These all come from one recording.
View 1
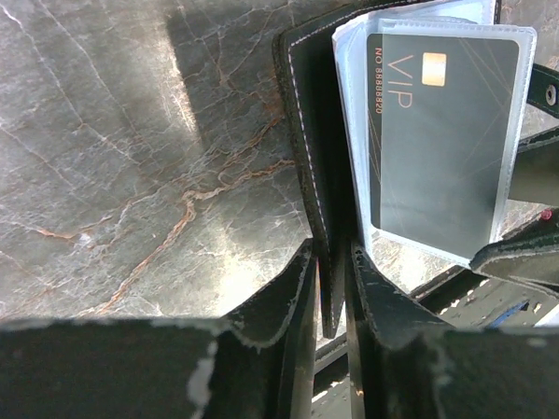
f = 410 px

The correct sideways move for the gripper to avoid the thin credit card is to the left.
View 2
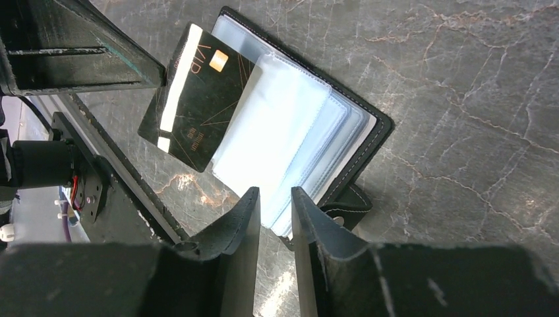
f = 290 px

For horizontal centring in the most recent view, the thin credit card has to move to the right.
